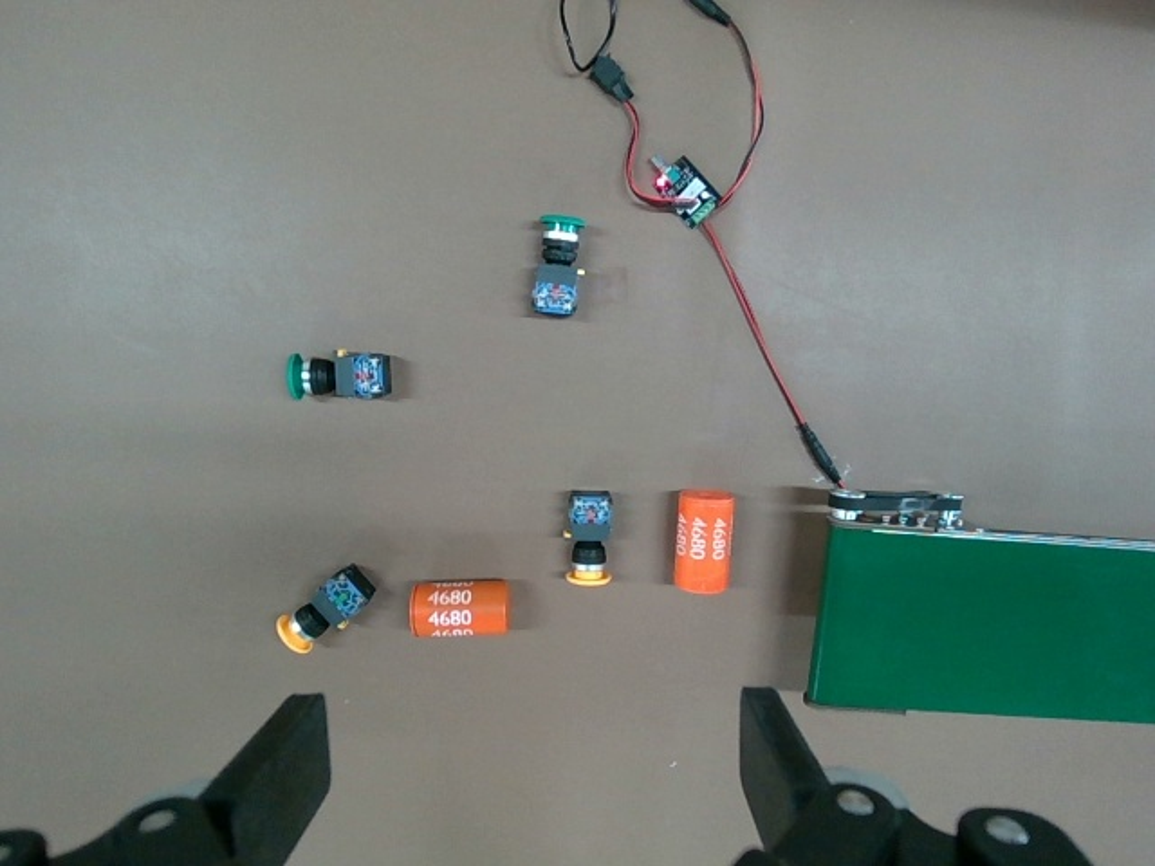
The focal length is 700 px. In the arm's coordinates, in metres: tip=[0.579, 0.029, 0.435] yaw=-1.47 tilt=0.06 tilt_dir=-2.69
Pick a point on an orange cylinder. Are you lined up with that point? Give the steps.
Orange cylinder: pixel (704, 540)
Going straight down, the gripper lands at: (561, 439)
Error right in the picture ~ 0.116 m
Error up in the picture ~ -0.079 m
Picture right, in the arm's axes = (cos(yaw), sin(yaw)) = (cos(-1.47), sin(-1.47)) = (0.101, -0.995)
Picture up, in the arm's axes = (-sin(yaw), cos(yaw)) = (0.995, 0.101)
Move = error right * picture right + error up * picture up = 0.116 * (0.101, -0.995) + (-0.079) * (0.995, 0.101) = (-0.067, -0.123) m
Goal = tip + move = (0.579, 0.029) + (-0.067, -0.123) = (0.512, -0.094) m
Length of the move = sqrt((-0.067)**2 + (-0.123)**2) = 0.140 m
Lined up (within 0.02 m)? 0.140 >= 0.02, so no
